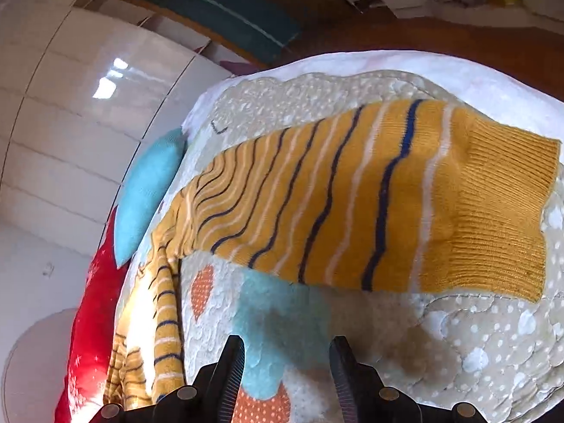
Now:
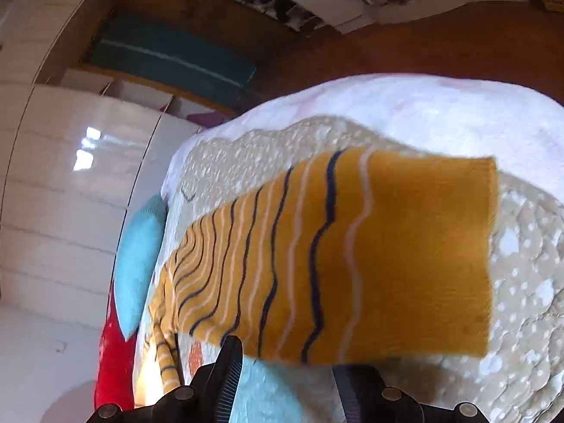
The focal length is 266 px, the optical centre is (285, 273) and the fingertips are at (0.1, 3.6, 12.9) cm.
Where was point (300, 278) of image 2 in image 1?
[364, 201]
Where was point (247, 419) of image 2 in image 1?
[261, 350]
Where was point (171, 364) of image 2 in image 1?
[171, 289]
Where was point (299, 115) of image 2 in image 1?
[368, 67]
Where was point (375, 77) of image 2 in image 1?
[448, 56]
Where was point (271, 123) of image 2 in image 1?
[334, 70]
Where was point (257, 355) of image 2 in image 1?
[298, 276]
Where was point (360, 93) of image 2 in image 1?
[437, 63]
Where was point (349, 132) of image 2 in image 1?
[427, 90]
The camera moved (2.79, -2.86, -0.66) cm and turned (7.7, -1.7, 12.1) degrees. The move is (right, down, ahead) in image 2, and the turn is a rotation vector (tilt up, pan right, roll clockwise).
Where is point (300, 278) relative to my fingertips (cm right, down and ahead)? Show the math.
Match in image 1: (364, 201)
Lens distortion: small
Without the rotation = (364, 201) rotated by (-7.7, 1.7, -12.1) degrees = (357, 222)
Parallax in x = 357 - 300 = 57 px
Pixels from centre = 357 - 285 = 72 px
Depth = (focal length × move right - pixels from centre × move ahead) / parallax = (266 × 2.79 - 72 × (-0.66)) / 57 = (742.14 - (-47.52)) / 57 = 789.66 / 57 = 13.9 cm
Right of the camera = (x - centre x) × depth / focal length = (300 - 285) × 13.9 / 266 = 0.8 cm
Down from the camera = (y - centre y) × depth / focal length = (278 - 273) × 13.9 / 266 = 0.3 cm
From the fingertips = (right, down, depth) - fingertips = (0.8, 0.3, 13.9) - (0.1, 3.6, 12.9) = (0.7, -3.3, 1.0) cm
Is that point where the fingertips would close? no
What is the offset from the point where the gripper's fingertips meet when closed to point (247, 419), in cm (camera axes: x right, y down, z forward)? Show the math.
Match in image 1: (261, 350)
Lens distortion: too large to triangulate
Depth by eye ≈ 16.3 cm
Right of the camera ≈ -2.6 cm
Down from the camera ≈ 10.2 cm
From the fingertips = (right, down, depth) - fingertips = (-2.6, 10.2, 16.3) - (0.1, 3.6, 12.9) = (-2.7, 6.6, 3.4) cm
Is that point where the fingertips would close? no
